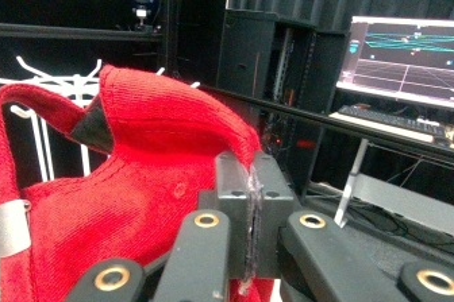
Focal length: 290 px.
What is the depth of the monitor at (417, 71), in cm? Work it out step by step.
Real size ≈ 36.7 cm
Edge pixels: (416, 102), (420, 18)
Size in pixels = √((420 − 416)² + (102 − 18)²) = 84 px
Distance = focal length × real size ÷ size in pixels = 290 × 36.7 ÷ 84 = 126.7 cm
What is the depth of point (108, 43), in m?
1.301
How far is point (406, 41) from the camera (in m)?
1.340
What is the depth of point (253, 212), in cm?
8.4
